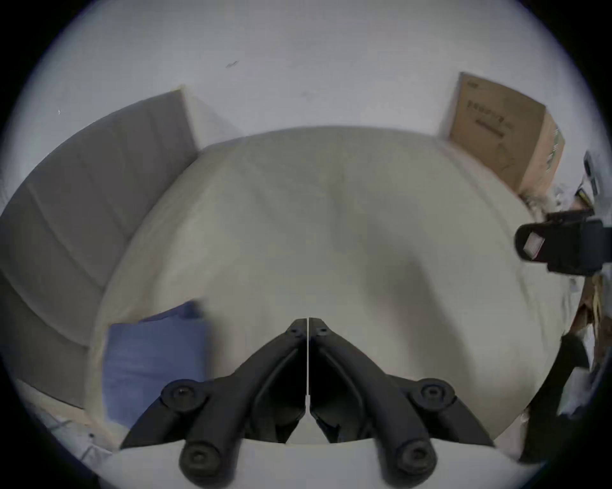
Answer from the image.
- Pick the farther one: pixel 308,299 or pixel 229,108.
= pixel 229,108
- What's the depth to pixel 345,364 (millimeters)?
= 64
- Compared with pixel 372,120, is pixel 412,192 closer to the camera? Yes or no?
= Yes
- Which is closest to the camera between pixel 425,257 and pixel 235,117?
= pixel 425,257
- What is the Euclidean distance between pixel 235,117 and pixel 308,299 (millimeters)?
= 915
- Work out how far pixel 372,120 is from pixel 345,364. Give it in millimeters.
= 1054
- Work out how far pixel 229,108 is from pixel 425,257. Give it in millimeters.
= 977
